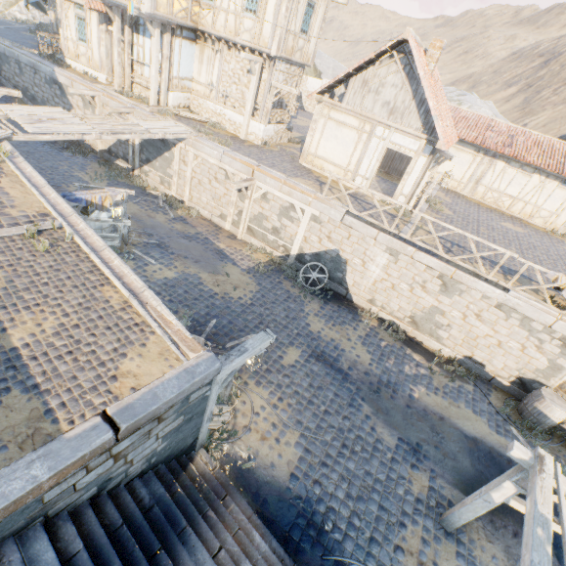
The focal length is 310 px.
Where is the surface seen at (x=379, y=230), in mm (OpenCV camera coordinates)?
(3587, -1972, 11573)

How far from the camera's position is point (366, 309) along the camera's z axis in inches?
499

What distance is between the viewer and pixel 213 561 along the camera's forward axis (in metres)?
4.91

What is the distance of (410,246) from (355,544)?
28.2 ft

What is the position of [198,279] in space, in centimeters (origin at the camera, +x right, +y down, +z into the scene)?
(-314, -16, 1166)

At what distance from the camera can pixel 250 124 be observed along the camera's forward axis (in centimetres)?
1607

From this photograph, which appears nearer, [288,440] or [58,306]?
[58,306]

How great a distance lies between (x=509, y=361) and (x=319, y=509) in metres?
8.64

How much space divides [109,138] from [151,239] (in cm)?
394

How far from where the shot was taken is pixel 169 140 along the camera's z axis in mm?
14524

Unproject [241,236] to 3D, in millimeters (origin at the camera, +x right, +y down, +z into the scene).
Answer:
(-1936, -2231, 14662)

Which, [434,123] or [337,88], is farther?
[337,88]

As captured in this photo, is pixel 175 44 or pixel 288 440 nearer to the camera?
pixel 288 440

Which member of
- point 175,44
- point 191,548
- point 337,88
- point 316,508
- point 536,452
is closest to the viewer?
point 191,548

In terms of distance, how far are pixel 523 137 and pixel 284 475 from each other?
23.5 m

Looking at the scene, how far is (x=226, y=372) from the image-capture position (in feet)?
18.0

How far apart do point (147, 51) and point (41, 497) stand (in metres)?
19.4

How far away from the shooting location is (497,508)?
26.4 ft

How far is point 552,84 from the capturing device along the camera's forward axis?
49.7m

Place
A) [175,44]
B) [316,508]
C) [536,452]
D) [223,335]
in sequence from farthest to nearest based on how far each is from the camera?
[175,44], [223,335], [316,508], [536,452]

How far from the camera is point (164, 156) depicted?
50.1ft

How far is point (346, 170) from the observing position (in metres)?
14.7

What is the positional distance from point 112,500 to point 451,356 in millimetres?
11532
